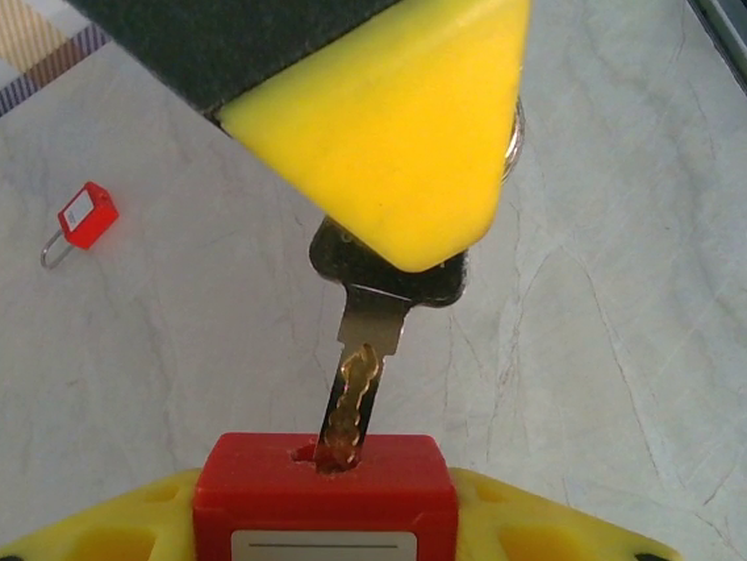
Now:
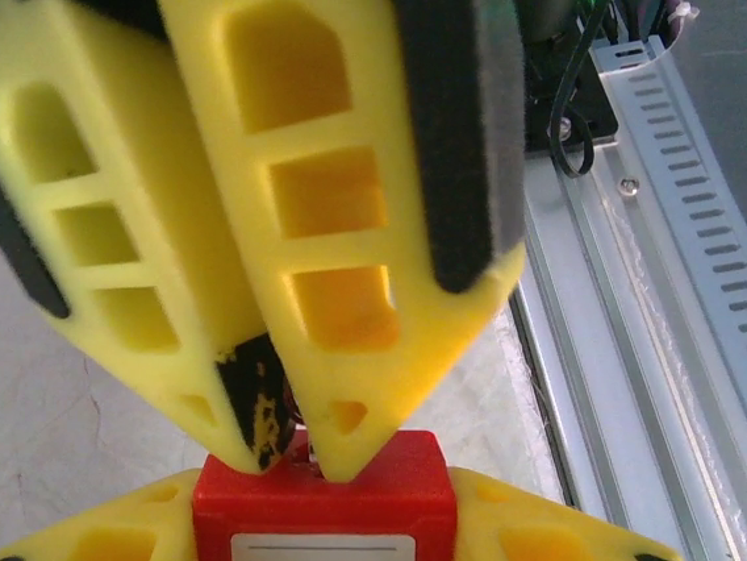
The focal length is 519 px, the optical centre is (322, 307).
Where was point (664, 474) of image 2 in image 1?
out of view
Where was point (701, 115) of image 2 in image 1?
out of view
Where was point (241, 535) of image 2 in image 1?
moved
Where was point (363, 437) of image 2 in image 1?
moved
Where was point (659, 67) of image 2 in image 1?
out of view
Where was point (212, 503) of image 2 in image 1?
on the gripper
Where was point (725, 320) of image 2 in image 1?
out of view
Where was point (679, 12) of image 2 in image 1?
out of view
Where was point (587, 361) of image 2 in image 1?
out of view
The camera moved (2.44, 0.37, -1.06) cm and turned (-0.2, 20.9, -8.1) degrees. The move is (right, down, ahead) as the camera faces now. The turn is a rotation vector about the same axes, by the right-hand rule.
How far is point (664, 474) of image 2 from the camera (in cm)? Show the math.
Match in image 1: out of view, so can't triangulate
Depth by eye ≈ 24.8 cm
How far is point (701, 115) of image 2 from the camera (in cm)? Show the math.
Match in image 1: out of view, so can't triangulate
Depth by eye ≈ 30.8 cm
